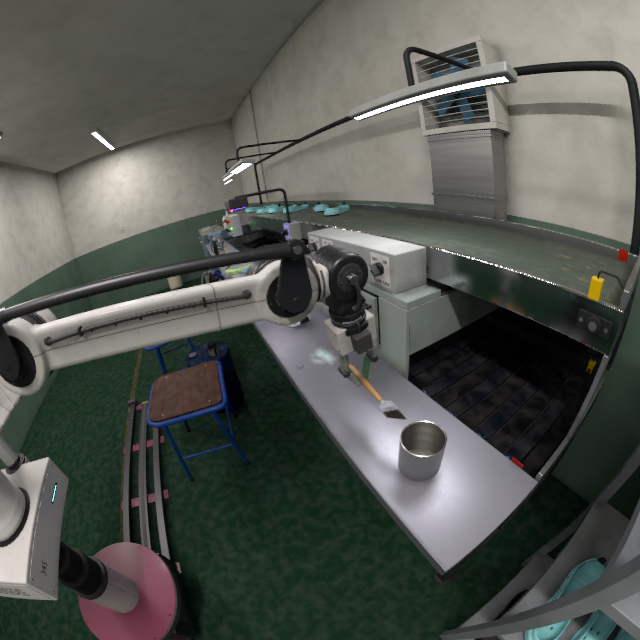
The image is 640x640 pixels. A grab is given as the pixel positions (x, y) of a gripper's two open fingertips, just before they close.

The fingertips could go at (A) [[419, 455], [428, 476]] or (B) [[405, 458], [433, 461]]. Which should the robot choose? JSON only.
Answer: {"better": "A", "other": "too_narrow"}

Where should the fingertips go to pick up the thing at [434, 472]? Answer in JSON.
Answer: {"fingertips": [[395, 455], [444, 463]]}

